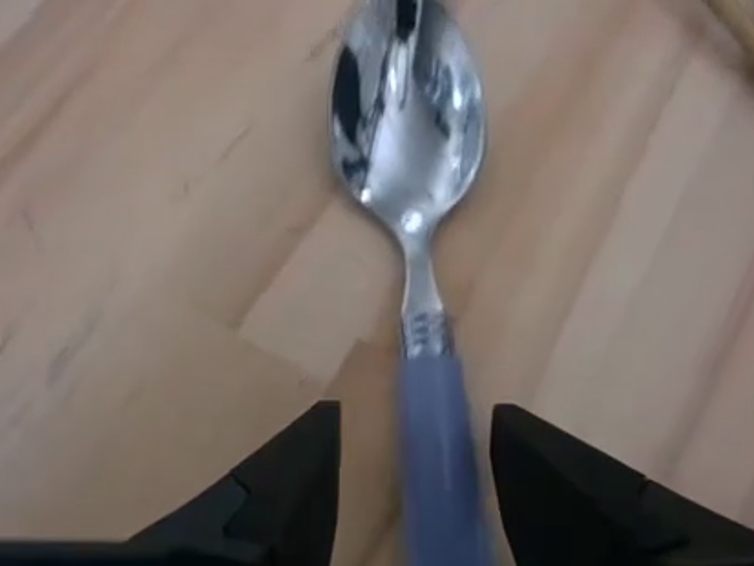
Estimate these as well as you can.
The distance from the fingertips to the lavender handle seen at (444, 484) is 0.01 meters.
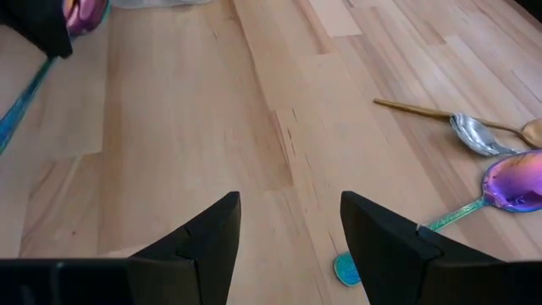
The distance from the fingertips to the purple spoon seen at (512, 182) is 0.20 meters.
